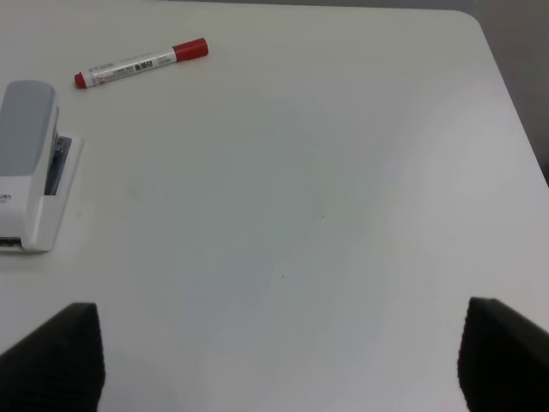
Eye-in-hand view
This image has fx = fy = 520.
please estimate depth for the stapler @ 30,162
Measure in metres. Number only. 0.389
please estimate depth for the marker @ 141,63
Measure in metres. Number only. 0.560
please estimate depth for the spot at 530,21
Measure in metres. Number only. 0.753
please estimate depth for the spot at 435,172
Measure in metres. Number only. 0.494
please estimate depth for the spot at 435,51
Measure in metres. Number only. 0.608
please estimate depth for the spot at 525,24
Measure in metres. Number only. 0.758
